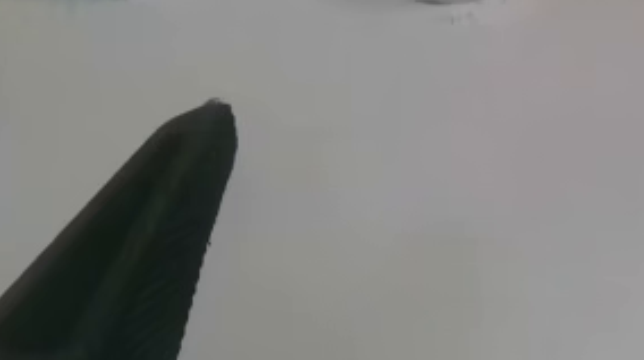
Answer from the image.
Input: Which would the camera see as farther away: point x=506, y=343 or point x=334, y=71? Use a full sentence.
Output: Between point x=506, y=343 and point x=334, y=71, the more distant from the lens is point x=334, y=71.
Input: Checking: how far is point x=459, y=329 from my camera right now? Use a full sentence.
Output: The scene depth at point x=459, y=329 is 271 millimeters.
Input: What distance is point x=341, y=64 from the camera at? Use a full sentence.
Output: The z-distance from the camera to point x=341, y=64 is 405 millimeters.
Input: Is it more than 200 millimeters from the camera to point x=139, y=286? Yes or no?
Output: No.
